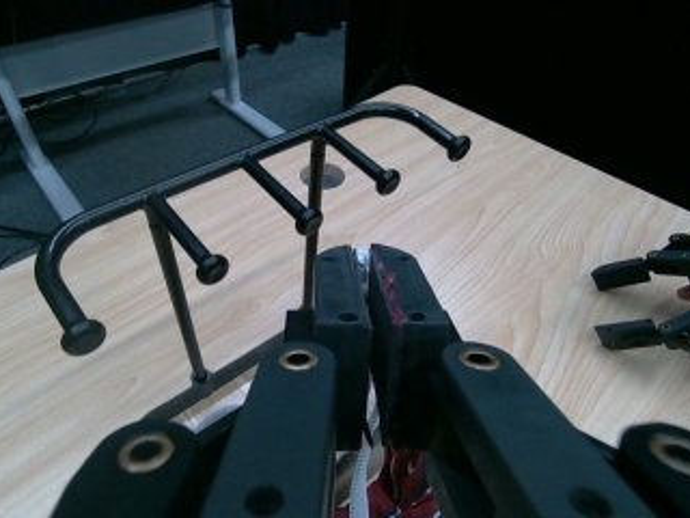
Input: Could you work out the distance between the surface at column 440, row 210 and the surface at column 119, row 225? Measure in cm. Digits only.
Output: 32.2
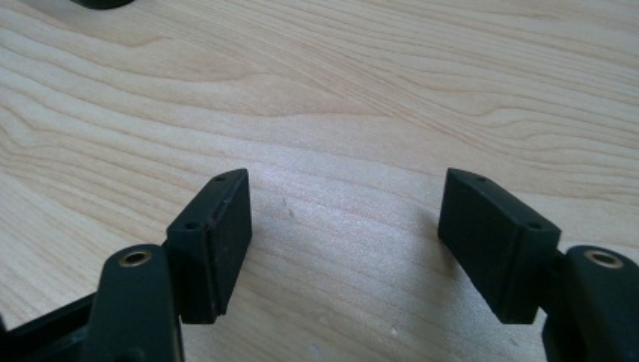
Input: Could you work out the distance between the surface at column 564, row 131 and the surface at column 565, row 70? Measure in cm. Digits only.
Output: 3.5
